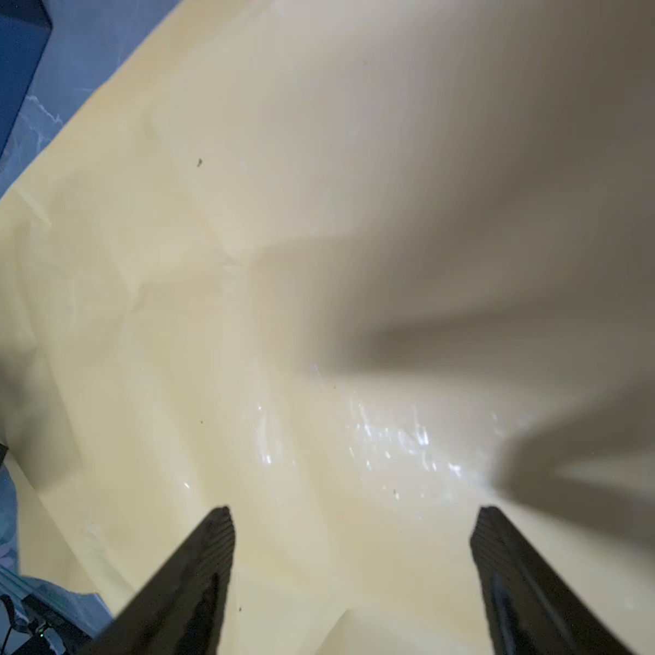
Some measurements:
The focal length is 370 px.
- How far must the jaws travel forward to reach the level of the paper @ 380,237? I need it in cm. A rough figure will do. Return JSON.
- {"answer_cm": 4}
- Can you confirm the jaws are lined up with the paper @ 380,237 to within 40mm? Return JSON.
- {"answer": false}
